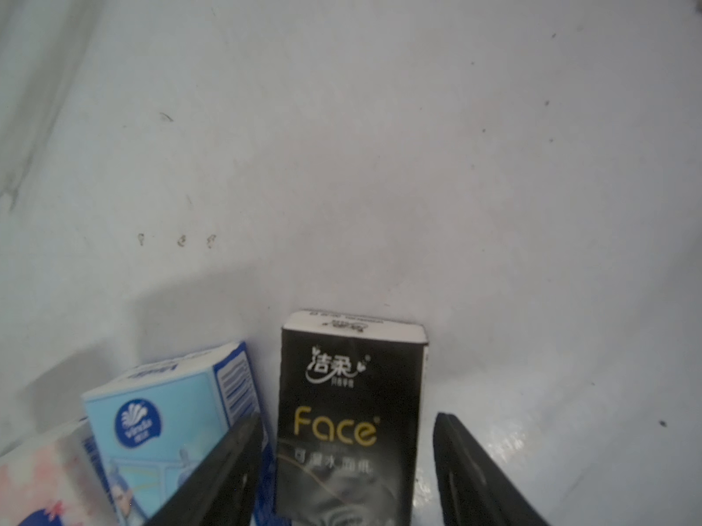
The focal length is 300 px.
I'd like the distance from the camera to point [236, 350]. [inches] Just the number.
4.2
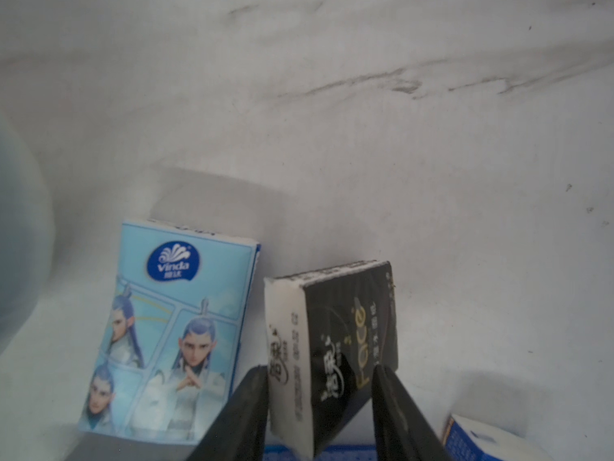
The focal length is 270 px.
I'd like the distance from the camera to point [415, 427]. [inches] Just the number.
2.7
